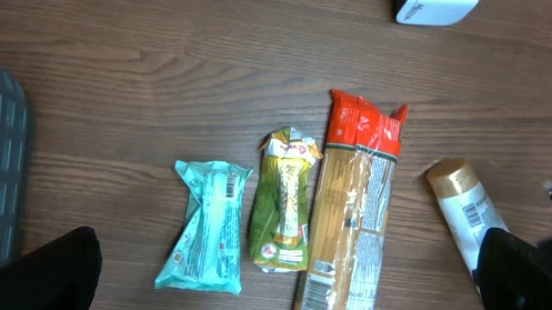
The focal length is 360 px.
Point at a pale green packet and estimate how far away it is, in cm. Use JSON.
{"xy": [201, 268], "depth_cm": 33.9}
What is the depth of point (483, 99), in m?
0.464
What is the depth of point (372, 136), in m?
0.382
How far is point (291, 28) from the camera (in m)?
0.437
